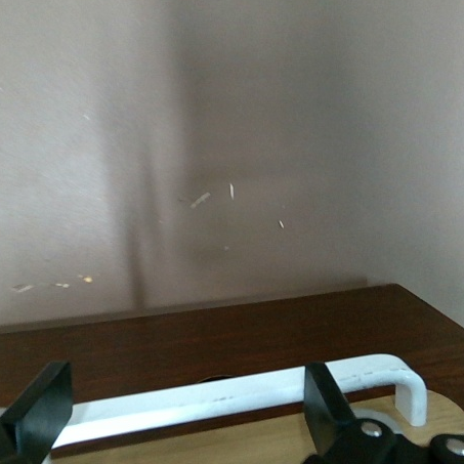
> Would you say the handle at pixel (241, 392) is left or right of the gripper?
Easy: right.
